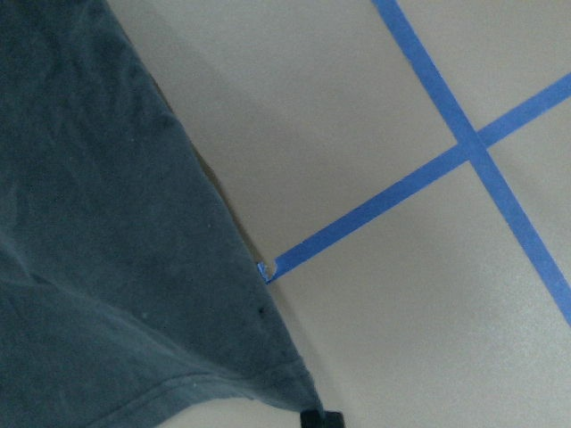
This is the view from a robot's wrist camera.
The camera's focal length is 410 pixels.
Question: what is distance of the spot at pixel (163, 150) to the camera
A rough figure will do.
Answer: About 22 centimetres.

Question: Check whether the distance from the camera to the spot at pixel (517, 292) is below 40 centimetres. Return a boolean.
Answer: True

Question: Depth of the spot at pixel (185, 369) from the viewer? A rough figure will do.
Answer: About 22 centimetres.

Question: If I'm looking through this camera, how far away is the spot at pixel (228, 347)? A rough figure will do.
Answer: About 20 centimetres.

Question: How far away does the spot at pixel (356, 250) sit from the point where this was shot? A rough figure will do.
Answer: About 22 centimetres.

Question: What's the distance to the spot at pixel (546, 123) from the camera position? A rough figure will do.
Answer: About 21 centimetres.

